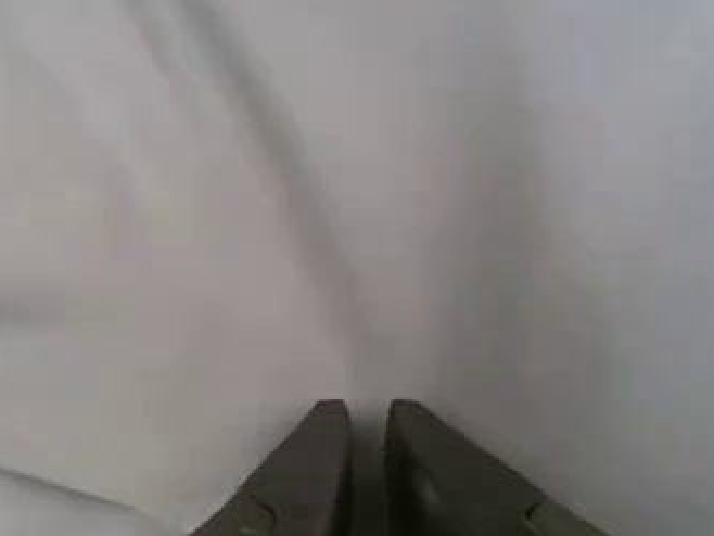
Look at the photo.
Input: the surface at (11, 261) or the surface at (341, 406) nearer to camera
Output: The surface at (341, 406).
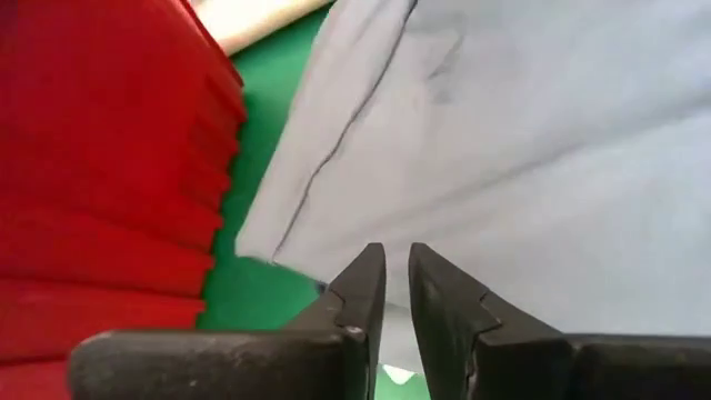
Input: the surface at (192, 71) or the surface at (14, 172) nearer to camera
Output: The surface at (14, 172).
